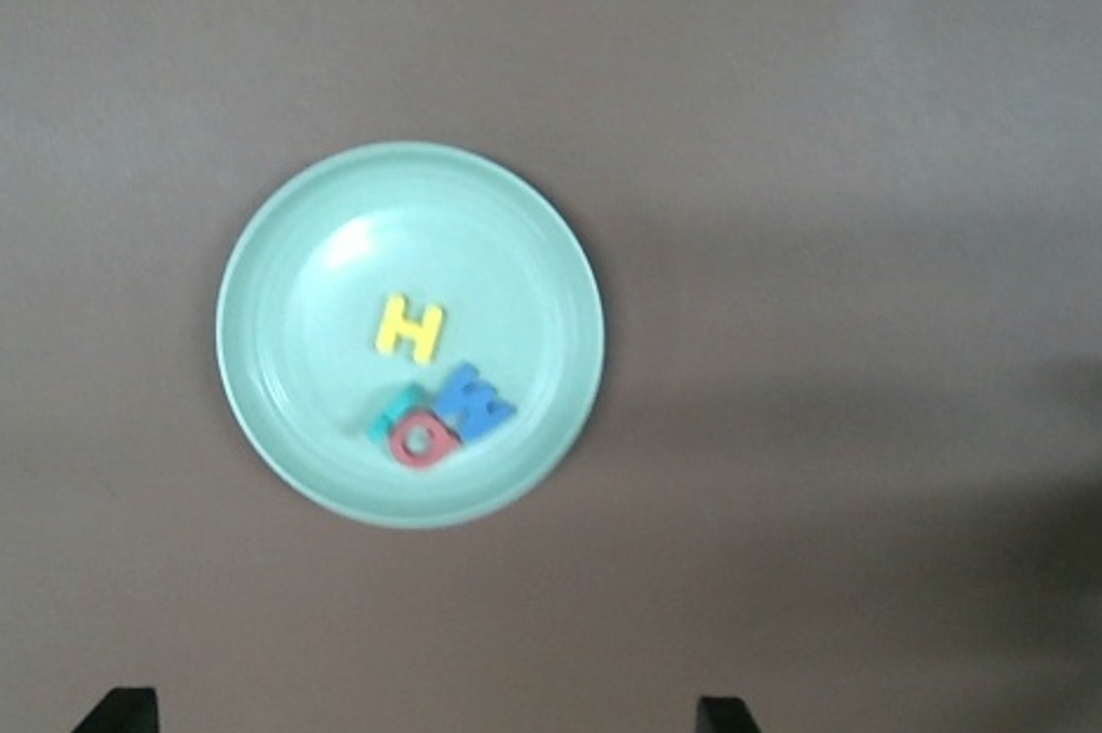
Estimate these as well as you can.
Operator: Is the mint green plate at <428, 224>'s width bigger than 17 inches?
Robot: no
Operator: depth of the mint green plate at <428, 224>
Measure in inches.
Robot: 18.9
